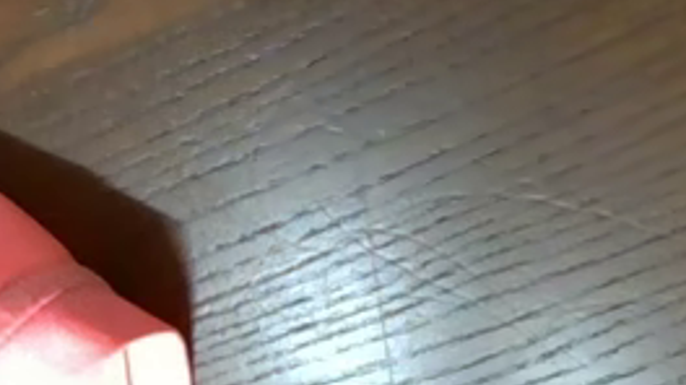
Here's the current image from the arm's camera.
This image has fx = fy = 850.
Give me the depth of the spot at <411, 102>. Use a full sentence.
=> The camera sees the spot at <411, 102> at a depth of 151 mm.
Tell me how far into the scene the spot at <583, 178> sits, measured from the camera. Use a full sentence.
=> The spot at <583, 178> is at a depth of 152 mm.
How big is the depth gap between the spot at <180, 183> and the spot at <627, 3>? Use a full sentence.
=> The front-to-back separation from the spot at <627, 3> back to the spot at <180, 183> is 24 mm.
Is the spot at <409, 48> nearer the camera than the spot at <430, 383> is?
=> Yes
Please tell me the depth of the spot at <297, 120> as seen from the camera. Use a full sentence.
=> In this image, the depth of the spot at <297, 120> is roughly 155 mm.
